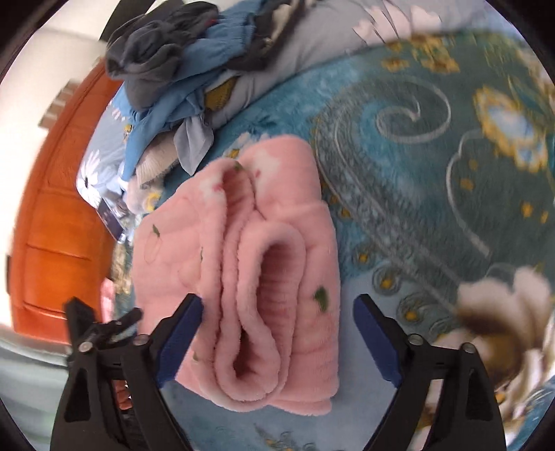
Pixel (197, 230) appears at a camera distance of 16.8 centimetres.
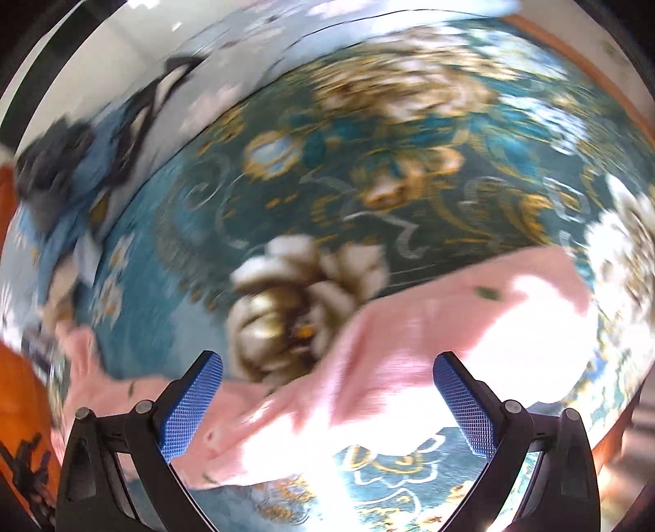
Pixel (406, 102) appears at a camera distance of 24.3 centimetres.
